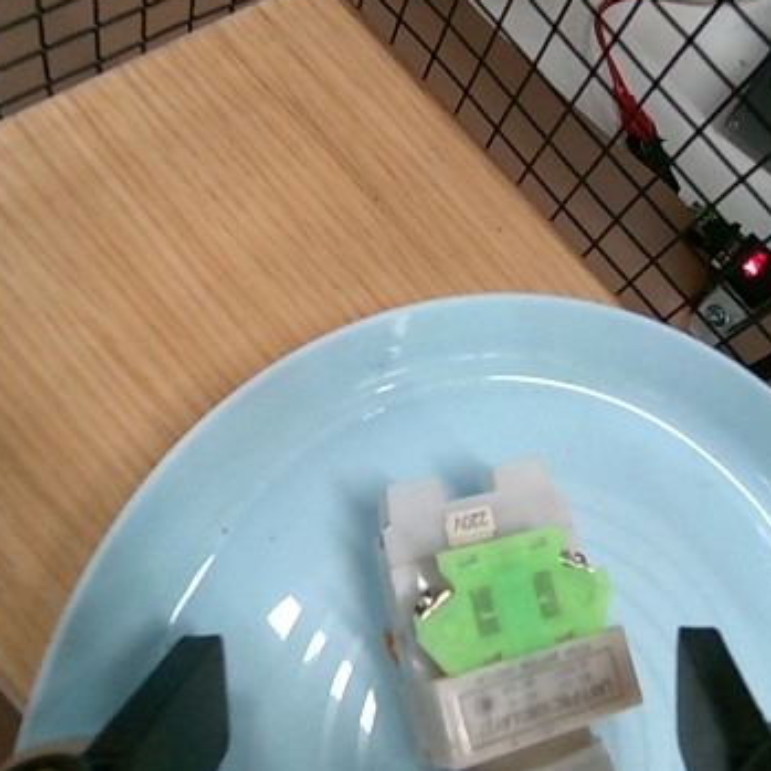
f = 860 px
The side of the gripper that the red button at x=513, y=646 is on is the right.
